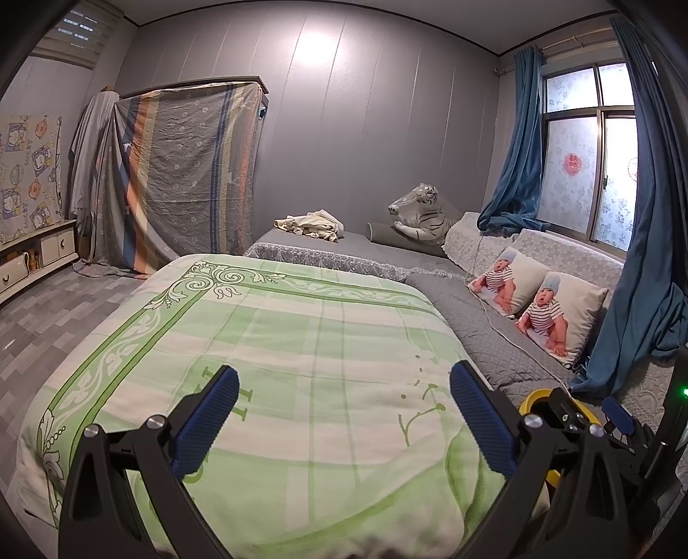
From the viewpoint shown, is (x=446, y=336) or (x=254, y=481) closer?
(x=254, y=481)

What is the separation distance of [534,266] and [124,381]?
161.6 cm

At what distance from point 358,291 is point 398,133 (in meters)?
2.10

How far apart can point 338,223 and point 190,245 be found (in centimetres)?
119.7

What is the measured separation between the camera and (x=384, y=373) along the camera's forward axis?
391 millimetres

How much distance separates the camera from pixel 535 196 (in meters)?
1.63

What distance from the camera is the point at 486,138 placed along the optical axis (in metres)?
2.14

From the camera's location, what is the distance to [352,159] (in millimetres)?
2180

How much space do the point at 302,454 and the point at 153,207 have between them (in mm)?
2260

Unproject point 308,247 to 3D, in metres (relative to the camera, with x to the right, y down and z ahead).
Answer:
(-0.220, -0.274, 1.571)

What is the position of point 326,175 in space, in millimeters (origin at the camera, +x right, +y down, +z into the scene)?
(-162, -1055, 2217)

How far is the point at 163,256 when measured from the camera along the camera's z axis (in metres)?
1.79

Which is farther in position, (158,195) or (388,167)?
(388,167)

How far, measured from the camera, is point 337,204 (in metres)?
2.31

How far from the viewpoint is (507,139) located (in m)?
1.93

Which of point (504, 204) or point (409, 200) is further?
point (409, 200)

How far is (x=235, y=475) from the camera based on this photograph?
0.611ft

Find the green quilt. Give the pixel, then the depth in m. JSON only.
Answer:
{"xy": [275, 353], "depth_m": 0.394}
